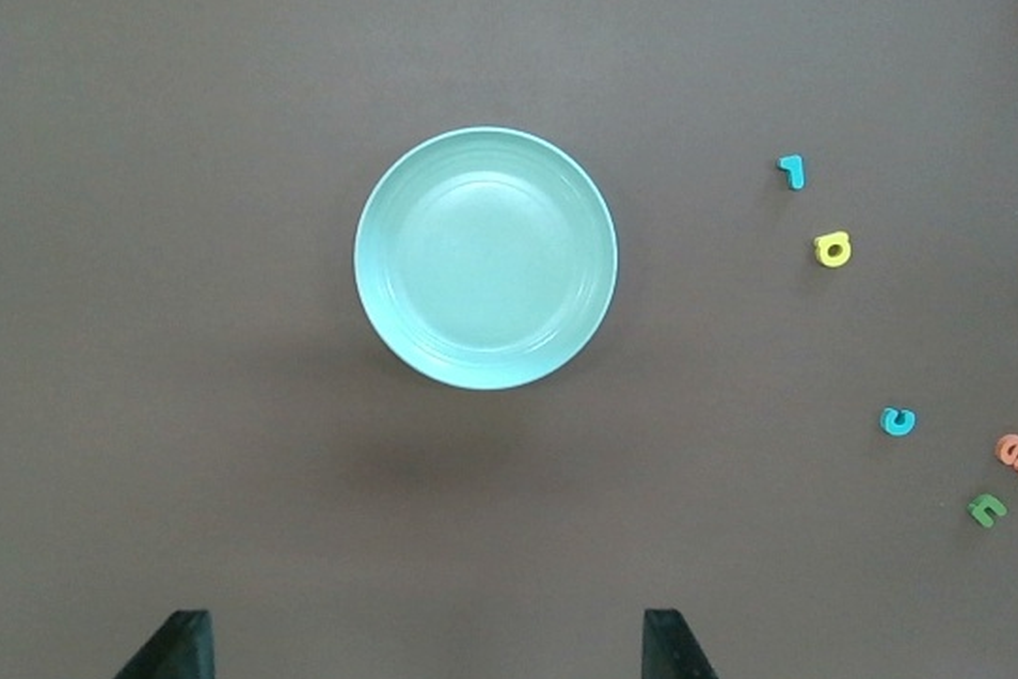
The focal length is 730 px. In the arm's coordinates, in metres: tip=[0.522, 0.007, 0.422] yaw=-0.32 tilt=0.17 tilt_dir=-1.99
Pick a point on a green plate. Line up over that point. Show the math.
Green plate: at (488, 258)
Going straight down, the gripper lands at: (470, 294)
Error right in the image ~ 0.014 m
Error up in the image ~ 0.028 m
Image right, in the arm's axes = (cos(yaw), sin(yaw)) = (cos(-0.32), sin(-0.32)) = (0.949, -0.315)
Image up, in the arm's axes = (-sin(yaw), cos(yaw)) = (0.315, 0.949)
Move = error right * image right + error up * image up = 0.014 * (0.949, -0.315) + 0.028 * (0.315, 0.949) = (0.022, 0.022) m
New position = tip + move = (0.522, 0.007) + (0.022, 0.022) = (0.544, 0.029) m
Length of the move = sqrt(0.022**2 + 0.022**2) = 0.031 m
Lined up before moving (within 0.02 m)? 0.031 >= 0.02, so no
